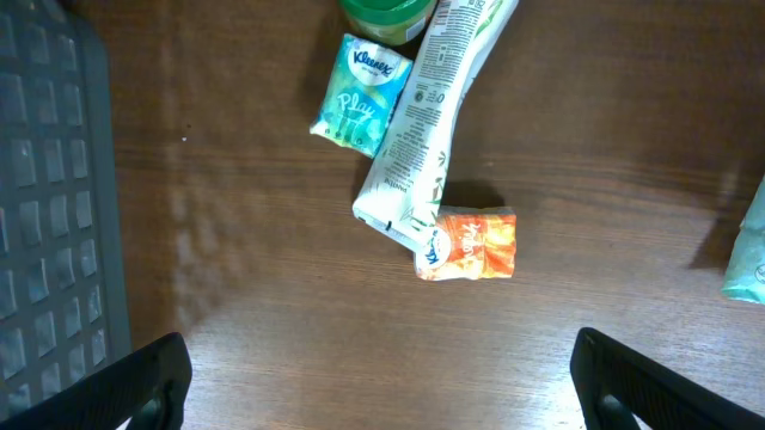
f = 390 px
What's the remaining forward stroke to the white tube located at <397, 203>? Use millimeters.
~185 mm

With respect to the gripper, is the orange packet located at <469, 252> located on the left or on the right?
right

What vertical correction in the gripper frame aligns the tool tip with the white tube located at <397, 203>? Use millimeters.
43 mm down

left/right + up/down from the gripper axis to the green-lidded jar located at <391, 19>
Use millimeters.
5 mm right, 76 mm up

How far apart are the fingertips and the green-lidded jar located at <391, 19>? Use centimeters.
~20 cm

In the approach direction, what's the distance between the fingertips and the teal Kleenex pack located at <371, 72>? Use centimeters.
~21 cm

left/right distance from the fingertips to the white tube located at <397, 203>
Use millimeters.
10 mm right

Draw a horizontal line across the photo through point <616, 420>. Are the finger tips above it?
yes

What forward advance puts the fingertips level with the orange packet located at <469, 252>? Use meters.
~0.18 m

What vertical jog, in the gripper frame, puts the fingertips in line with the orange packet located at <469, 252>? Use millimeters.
82 mm down

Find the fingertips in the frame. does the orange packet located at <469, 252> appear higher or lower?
higher

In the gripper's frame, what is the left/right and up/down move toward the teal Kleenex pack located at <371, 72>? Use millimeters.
9 mm left, 43 mm up

